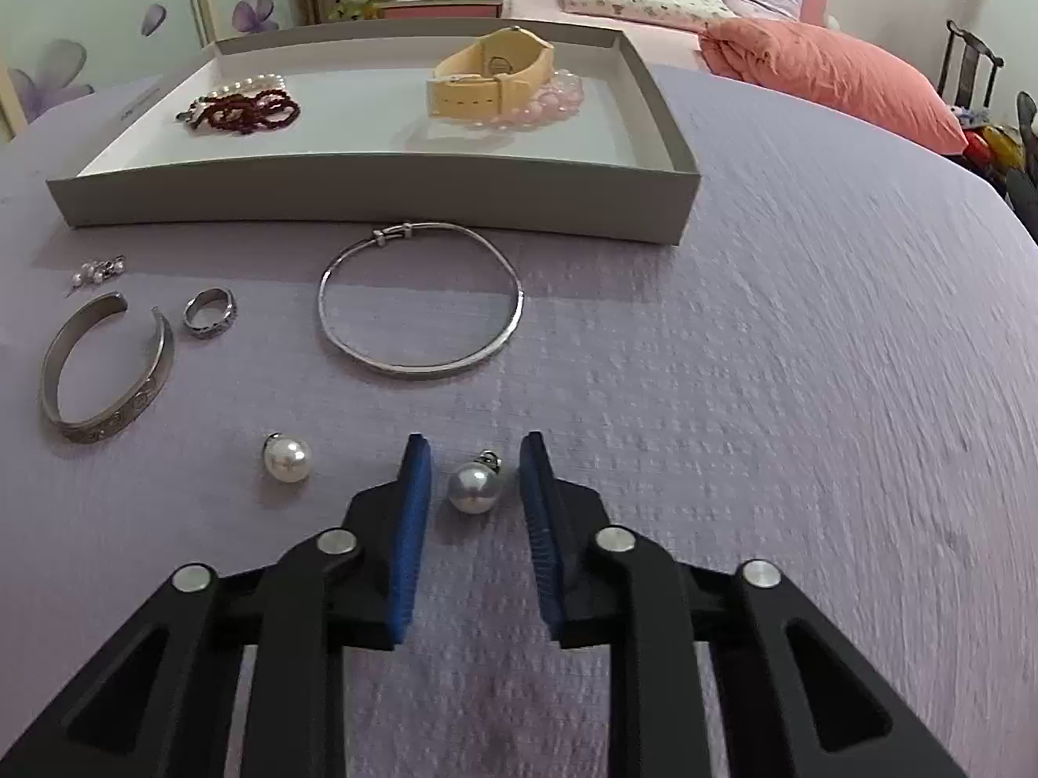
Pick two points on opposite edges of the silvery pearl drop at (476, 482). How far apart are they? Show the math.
Actual size ≈ 1.3 cm
Edge pixels: (460, 466), (495, 501)
Size in pixels = √((495 − 460)² + (501 − 466)²) = 49 px
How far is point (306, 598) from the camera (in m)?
0.061
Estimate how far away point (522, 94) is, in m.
0.225
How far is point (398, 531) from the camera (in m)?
0.079
